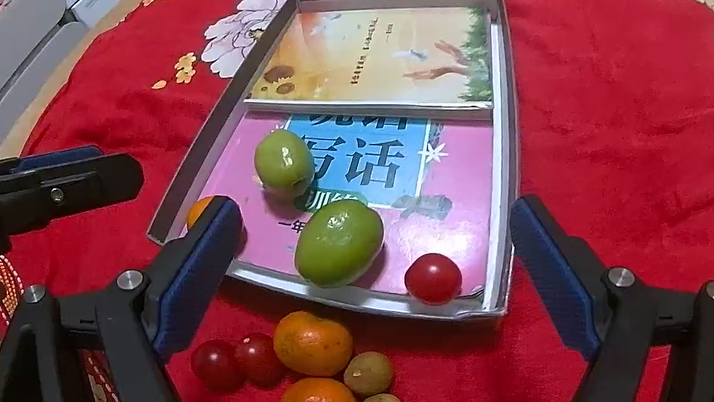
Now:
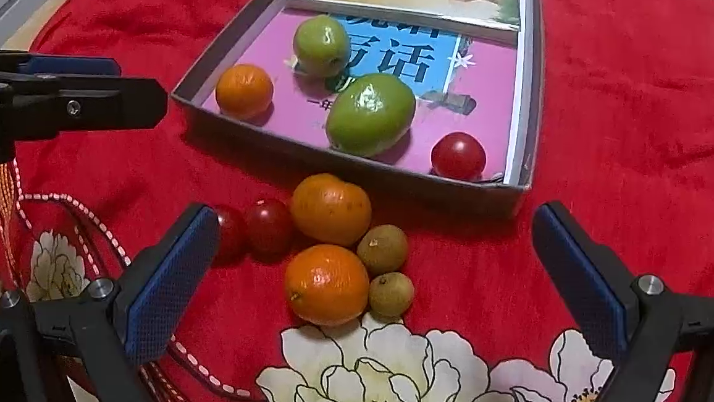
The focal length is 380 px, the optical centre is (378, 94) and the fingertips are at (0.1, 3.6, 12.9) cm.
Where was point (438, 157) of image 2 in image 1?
[411, 283]
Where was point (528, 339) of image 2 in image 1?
out of view
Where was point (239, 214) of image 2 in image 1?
[230, 349]
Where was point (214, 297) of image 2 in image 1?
out of view
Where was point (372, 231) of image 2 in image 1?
[355, 360]
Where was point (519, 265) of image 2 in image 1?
[505, 374]
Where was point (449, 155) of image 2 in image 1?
[423, 281]
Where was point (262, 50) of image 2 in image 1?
[229, 166]
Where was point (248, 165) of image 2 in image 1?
[232, 295]
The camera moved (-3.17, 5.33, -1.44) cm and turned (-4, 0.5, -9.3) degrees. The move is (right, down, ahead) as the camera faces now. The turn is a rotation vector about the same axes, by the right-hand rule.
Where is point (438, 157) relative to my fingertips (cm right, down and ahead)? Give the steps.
Match in image 1: (411, 283)
Lens distortion: too large to triangulate
Depth by eye ≈ 20.2 cm
Right of the camera = (x − centre x) × depth / focal length = (438 − 378) × 20.2 / 380 = 3.2 cm
Down from the camera = (y − centre y) × depth / focal length = (157 − 94) × 20.2 / 380 = 3.3 cm
Offset = (right, down, depth) − fingertips = (3.2, 3.3, 20.2) − (0.1, 3.6, 12.9) = (3.1, -0.3, 7.3) cm
Would closing now pinch that exact spot? no
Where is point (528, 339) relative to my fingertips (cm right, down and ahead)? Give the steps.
Match in image 1: out of view, so can't triangulate
Depth by eye ≈ 14.4 cm
Right of the camera ≈ 7.2 cm
Down from the camera ≈ 11.7 cm
Offset = (right, down, depth) − fingertips = (7.2, 11.7, 14.4) − (0.1, 3.6, 12.9) = (7.1, 8.1, 1.5) cm
Would closing now pinch that exact spot? no
